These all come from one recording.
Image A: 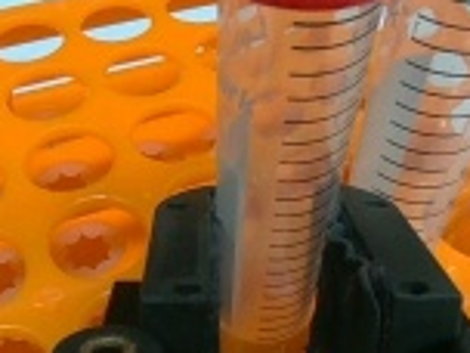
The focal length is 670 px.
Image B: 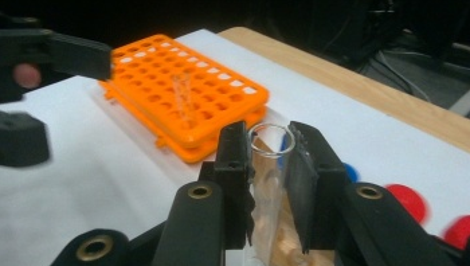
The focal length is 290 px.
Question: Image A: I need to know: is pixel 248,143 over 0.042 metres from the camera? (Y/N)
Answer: Y

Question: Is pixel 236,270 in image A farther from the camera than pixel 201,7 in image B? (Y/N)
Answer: N

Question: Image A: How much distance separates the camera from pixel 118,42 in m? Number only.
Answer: 0.168

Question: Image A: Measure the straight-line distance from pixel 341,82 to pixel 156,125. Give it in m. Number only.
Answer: 0.085

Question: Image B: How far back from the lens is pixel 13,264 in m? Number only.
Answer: 0.246

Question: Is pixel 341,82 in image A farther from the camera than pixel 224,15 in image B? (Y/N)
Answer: N

